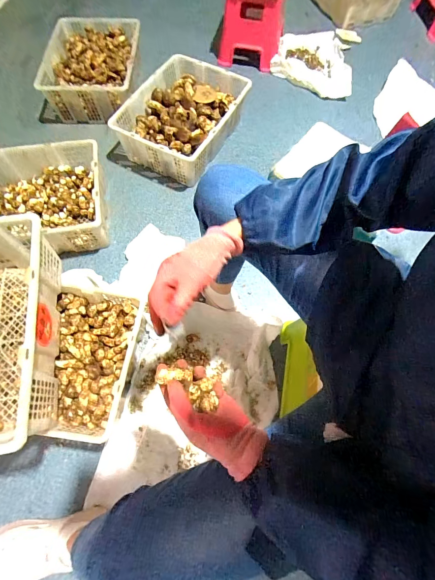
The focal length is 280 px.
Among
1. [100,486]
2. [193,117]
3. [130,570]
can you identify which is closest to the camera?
[130,570]

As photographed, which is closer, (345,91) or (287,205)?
(287,205)

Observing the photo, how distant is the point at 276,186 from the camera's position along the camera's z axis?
359mm

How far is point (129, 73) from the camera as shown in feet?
3.602

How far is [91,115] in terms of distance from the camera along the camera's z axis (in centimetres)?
111.4

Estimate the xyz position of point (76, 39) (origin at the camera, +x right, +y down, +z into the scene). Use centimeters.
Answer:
(-57.9, -102.7, 114.6)

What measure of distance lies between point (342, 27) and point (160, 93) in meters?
1.035

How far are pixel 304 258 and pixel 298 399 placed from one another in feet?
1.301

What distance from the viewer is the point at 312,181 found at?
1.212 ft

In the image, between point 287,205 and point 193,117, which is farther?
point 193,117

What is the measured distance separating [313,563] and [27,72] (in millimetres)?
1674

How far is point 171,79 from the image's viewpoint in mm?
1097

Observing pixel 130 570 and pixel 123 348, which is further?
pixel 123 348

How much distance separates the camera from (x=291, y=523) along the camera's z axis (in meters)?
0.289

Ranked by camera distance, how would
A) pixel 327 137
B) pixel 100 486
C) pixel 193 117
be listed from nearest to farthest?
pixel 100 486, pixel 327 137, pixel 193 117

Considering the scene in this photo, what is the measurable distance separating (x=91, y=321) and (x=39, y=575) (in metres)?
0.512

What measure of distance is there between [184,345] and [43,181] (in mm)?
749

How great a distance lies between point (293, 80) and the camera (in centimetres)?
124.3

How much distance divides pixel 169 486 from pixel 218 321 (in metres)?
0.506

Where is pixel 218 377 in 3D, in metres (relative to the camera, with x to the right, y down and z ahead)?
(0.004, 0.251, 0.799)

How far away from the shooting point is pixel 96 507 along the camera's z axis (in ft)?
2.206

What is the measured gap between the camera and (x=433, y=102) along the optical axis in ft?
4.108

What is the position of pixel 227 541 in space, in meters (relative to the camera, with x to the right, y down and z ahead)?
(0.011, 0.273, 0.304)
